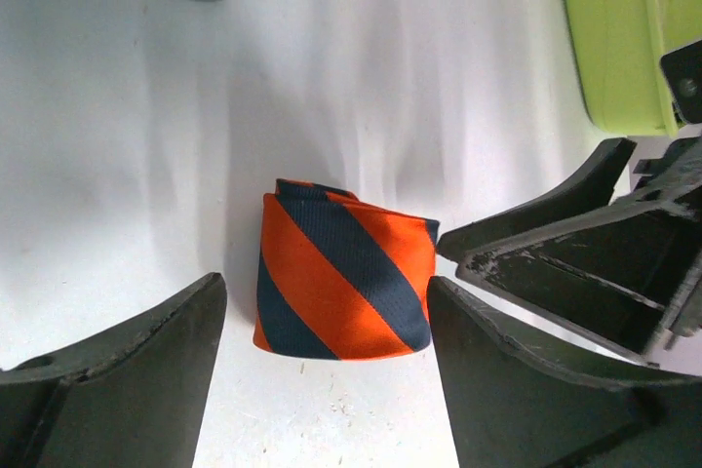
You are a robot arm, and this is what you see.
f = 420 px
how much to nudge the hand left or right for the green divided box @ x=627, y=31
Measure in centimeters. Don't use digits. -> twenty-nine centimetres right
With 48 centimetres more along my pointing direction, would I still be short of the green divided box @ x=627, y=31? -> no
